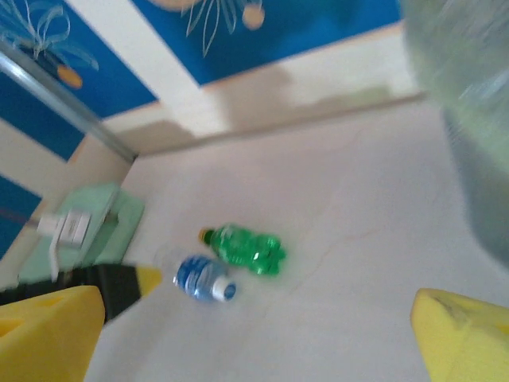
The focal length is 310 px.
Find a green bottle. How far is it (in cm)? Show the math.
Pixel: (241, 247)
Opposite edges: (237, 265), (246, 229)
Size in the image = √((246 − 237)² + (265 − 229)²) = 37 px
Real size ≈ 5.4 cm
Distance = focal length × real size / size in the image = 310 × 5.4 / 37 = 45.2 cm
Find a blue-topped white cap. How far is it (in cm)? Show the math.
Pixel: (223, 288)
Opposite edges: (213, 284), (234, 294)
Size in the image = √((234 − 213)² + (294 − 284)²) = 23 px
Real size ≈ 3.4 cm
Distance = focal length × real size / size in the image = 310 × 3.4 / 23 = 45.8 cm
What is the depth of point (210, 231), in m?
0.53
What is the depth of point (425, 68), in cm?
17.6
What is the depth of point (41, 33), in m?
0.64
